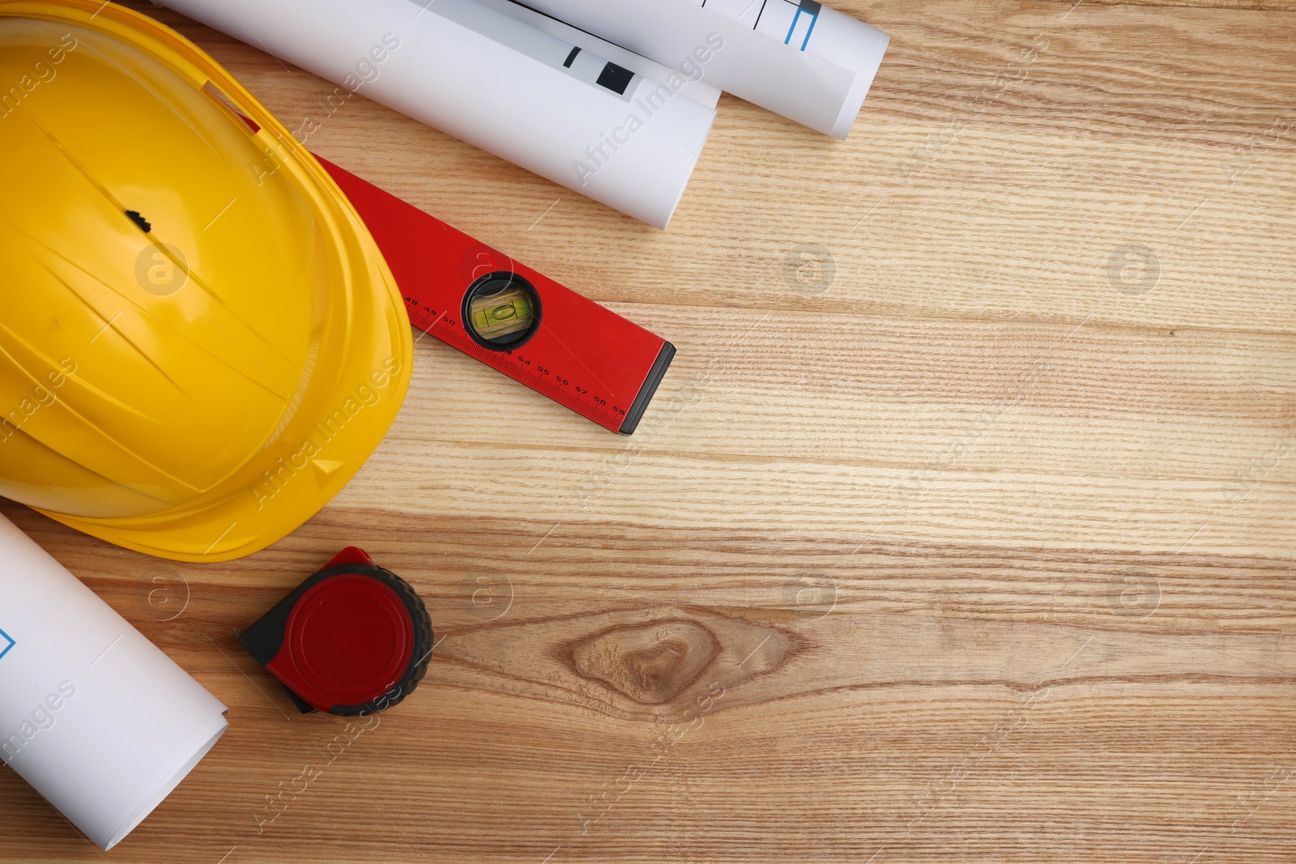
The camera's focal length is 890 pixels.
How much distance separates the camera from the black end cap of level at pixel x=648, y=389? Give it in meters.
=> 0.415 m.
